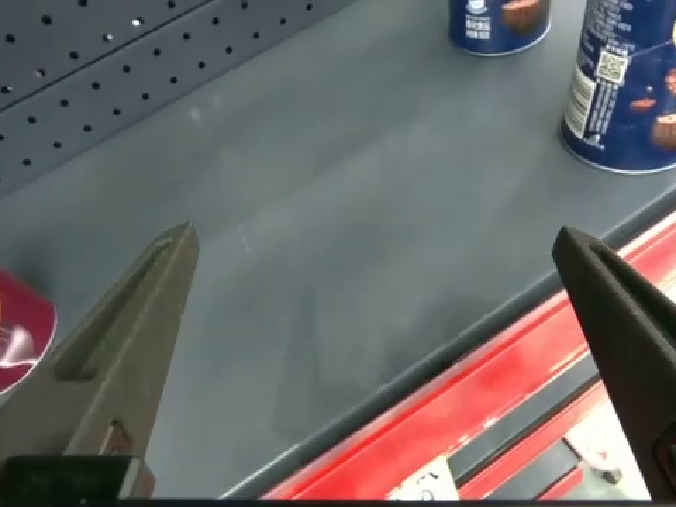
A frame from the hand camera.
How far away does the spot at pixel x=407, y=310 sit from the point where this was shot? Answer in mm. Answer: 204
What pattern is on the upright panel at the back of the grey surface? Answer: Rows of small round holes
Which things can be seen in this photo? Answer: There are two dark blue cylindrical containers, part of a dark pink one, a grey shelf with a perforated back panel and red front edge, and two gripper fingers.
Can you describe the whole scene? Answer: A gripper with two dark, pointed fingers is held over a mostly empty grey shelf. Blue cylindrical containers stand at the upper right, and part of a dark pink one shows at the left edge. The shelf has a perforated panel behind it and red strips along its front.
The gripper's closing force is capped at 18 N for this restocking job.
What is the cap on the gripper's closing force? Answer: The closing force is capped at 18 N.
